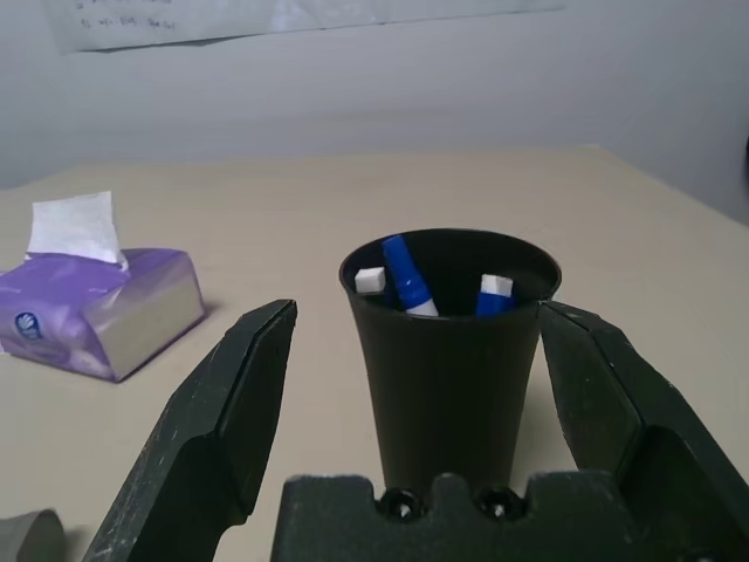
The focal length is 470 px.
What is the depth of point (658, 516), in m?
0.076
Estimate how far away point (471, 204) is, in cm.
65.3
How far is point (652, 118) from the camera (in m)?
1.345
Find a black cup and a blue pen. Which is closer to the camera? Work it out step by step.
Black cup: at (448, 375), depth ≈ 16.1 cm
Blue pen: at (495, 297), depth ≈ 20.2 cm
Compare the depths: 16.1 < 20.2
Closer: black cup
